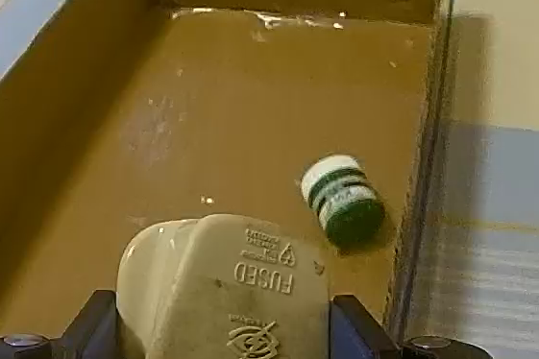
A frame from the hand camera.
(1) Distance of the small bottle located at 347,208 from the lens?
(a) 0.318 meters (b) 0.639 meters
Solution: (a)
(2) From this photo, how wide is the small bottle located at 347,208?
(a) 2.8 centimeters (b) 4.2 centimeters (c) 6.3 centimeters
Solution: (a)
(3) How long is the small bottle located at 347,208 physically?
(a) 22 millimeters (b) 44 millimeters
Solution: (b)
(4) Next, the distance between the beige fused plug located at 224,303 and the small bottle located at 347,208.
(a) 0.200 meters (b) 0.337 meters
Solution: (a)
